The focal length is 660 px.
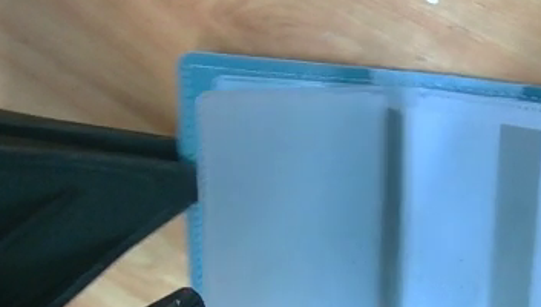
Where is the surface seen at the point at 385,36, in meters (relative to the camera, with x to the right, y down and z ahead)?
(0.033, -0.033, 0.186)

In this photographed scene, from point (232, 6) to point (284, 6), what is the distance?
17 mm

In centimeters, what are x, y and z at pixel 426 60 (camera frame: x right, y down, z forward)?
(4.3, -2.6, 18.1)

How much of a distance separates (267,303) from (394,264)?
0.132ft

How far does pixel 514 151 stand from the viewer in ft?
0.464

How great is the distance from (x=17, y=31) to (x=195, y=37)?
70 millimetres

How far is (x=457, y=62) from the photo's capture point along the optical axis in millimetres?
177

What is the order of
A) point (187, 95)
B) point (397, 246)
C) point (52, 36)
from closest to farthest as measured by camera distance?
point (397, 246) < point (187, 95) < point (52, 36)

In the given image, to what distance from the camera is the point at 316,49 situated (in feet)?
0.645

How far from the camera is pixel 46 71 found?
0.246 m

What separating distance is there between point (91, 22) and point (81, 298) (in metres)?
0.101

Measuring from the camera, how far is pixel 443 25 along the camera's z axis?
17.7cm

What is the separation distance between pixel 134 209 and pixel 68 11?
0.075 m

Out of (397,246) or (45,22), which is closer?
(397,246)

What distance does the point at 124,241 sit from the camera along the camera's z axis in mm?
203

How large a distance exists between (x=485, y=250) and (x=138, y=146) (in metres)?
0.107

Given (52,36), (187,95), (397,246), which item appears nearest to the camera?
(397,246)

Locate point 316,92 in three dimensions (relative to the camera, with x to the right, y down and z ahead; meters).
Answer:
(0.013, -0.016, 0.181)

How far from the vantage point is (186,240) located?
0.233 metres

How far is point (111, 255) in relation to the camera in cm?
20.1

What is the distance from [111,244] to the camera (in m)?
0.201

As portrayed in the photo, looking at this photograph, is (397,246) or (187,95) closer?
(397,246)
